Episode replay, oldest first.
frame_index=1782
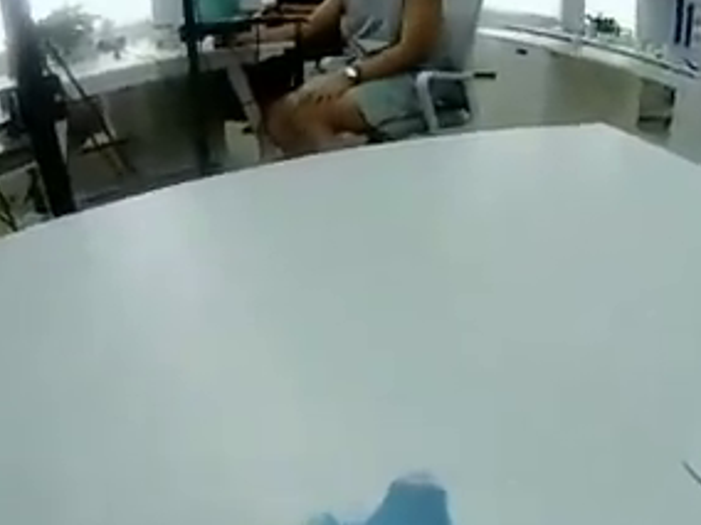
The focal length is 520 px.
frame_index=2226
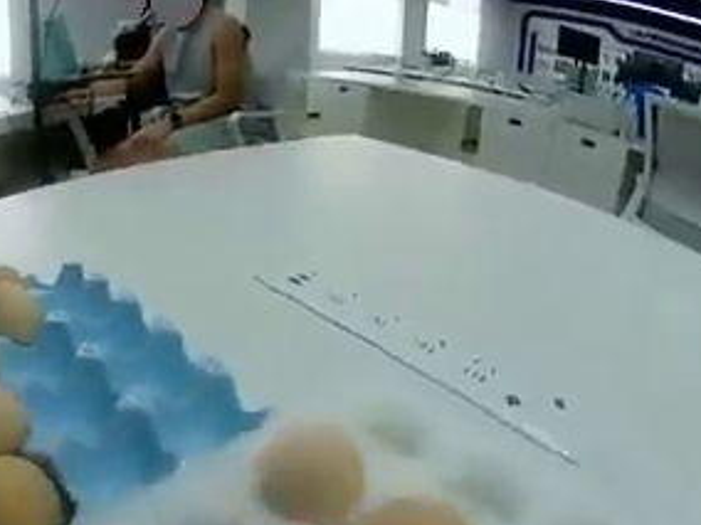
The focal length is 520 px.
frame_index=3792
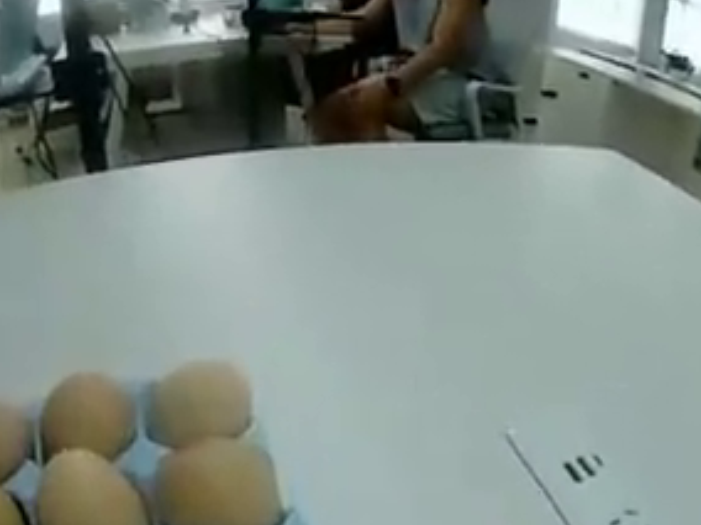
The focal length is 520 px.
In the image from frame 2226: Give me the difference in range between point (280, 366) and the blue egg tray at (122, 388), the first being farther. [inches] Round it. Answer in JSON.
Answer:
{"value_in": 3}
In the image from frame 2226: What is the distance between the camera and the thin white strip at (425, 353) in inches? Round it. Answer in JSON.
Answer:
{"value_in": 14}
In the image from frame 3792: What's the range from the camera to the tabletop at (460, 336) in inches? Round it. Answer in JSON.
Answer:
{"value_in": 13}
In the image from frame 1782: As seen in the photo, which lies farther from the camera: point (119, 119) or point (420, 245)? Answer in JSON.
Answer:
{"value": "point (119, 119)"}
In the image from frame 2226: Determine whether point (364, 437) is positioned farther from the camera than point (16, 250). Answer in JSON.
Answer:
{"value": false}
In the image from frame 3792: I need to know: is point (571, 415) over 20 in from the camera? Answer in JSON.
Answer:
{"value": false}
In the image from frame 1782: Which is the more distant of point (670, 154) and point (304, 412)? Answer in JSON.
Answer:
{"value": "point (670, 154)"}
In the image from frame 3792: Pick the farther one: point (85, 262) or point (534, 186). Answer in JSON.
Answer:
{"value": "point (534, 186)"}
